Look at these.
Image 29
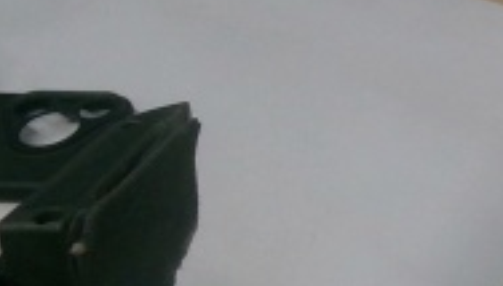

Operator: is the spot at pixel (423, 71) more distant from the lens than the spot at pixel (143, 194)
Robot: Yes
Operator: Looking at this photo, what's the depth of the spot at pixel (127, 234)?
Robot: I'd estimate 3.1 inches.
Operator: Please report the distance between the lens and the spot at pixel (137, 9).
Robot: Close to 18.0 inches.
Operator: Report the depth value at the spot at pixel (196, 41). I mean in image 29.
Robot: The spot at pixel (196, 41) sits about 16.1 inches away.
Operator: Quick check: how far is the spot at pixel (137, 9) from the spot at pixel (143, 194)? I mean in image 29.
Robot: Close to 15.6 inches.
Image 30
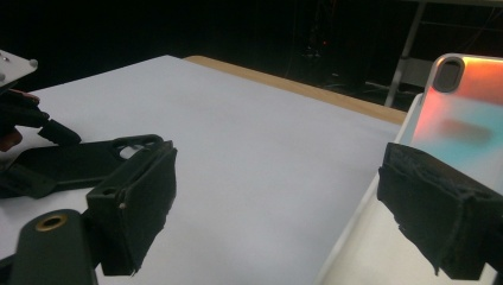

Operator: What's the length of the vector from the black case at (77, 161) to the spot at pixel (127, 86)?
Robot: approx 9.5 inches
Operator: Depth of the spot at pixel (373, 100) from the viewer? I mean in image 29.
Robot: It's roughly 13.2 inches from the lens.
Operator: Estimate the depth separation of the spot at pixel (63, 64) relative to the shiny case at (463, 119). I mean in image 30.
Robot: That's about 30.4 inches.
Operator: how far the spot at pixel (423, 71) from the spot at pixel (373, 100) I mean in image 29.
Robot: 1.8 inches or so.
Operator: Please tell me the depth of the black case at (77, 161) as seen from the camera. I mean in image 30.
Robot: It's roughly 11.6 inches from the lens.
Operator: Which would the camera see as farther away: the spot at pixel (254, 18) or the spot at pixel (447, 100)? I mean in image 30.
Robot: I think the spot at pixel (254, 18).
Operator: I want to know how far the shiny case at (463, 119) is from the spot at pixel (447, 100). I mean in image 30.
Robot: 0.8 inches or so.
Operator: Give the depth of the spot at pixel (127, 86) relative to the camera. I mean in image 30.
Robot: About 19.5 inches.
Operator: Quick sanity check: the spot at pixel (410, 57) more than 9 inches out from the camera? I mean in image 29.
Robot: Yes
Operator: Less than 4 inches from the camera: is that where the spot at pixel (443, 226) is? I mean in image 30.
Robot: Yes
